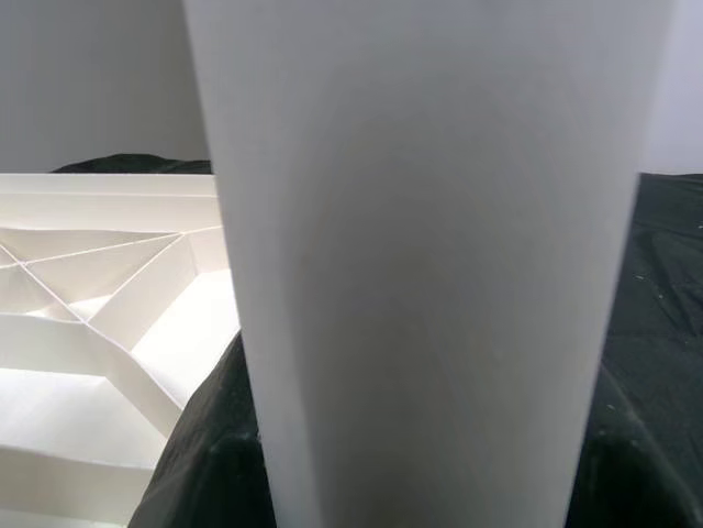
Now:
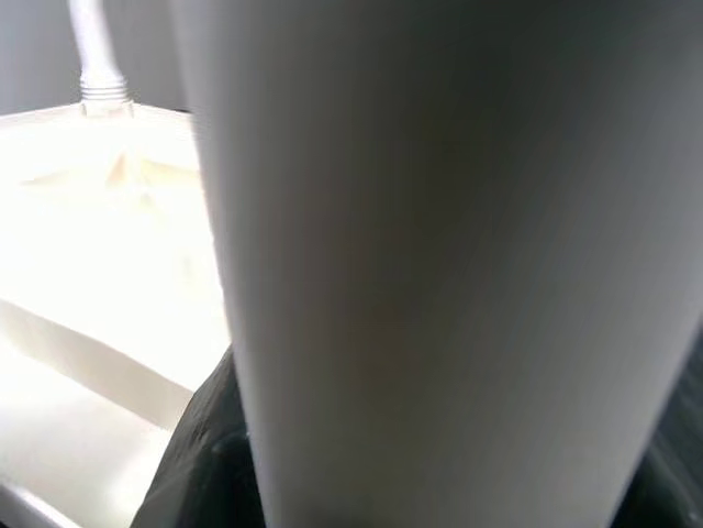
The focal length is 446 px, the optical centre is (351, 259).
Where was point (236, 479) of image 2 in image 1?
on the gripper
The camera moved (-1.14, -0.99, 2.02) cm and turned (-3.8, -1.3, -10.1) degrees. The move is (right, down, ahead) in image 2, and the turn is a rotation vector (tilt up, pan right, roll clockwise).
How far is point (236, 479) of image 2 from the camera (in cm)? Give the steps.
Same point in image 1: it moves with the camera, so can't triangulate
Estimated depth ≈ 6.2 cm
